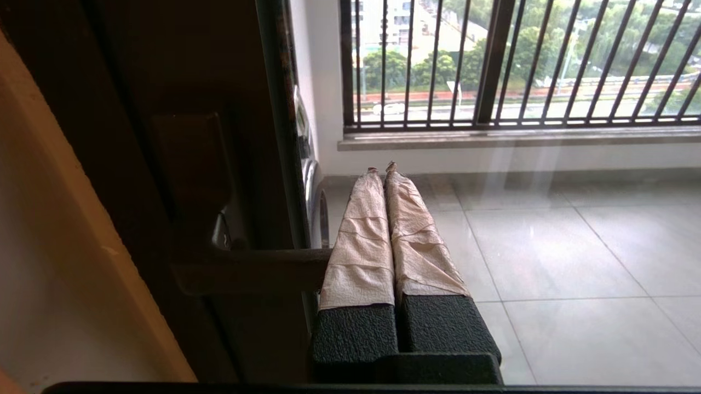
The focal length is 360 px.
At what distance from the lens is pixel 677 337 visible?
53.06 inches

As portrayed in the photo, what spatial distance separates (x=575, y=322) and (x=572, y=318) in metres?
0.021

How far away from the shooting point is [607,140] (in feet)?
7.194

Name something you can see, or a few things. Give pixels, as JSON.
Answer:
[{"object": "slim dark handle", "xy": [252, 268]}]

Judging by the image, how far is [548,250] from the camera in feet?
5.841

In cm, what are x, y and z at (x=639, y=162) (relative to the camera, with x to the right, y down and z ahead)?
(186.4, -24.5, 226.4)

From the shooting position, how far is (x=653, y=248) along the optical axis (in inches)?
68.27

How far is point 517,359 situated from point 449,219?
2.874 ft

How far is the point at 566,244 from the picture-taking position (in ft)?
5.914

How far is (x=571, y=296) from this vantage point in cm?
154.1

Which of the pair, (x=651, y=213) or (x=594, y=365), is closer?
(x=594, y=365)

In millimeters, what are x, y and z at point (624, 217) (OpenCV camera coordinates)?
(1507, 92, 1933)

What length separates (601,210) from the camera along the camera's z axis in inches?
78.73

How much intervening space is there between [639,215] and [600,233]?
12.59 inches

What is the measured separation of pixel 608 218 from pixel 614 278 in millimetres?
475

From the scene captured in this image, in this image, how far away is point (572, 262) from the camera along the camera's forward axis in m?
1.699

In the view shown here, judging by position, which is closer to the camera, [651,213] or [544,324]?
[544,324]
